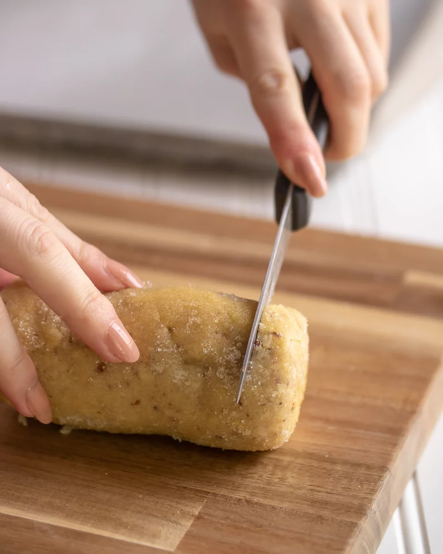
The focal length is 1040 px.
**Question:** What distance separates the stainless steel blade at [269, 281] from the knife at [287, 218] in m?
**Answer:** 0.035

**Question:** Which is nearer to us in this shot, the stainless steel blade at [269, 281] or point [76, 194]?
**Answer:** stainless steel blade at [269, 281]

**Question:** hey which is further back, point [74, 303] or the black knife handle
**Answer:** black knife handle

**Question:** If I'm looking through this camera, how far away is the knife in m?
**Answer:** 0.405

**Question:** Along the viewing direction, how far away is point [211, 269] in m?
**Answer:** 0.479

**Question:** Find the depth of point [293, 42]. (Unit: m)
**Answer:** 0.447

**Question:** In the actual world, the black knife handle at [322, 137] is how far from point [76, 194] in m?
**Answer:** 0.142

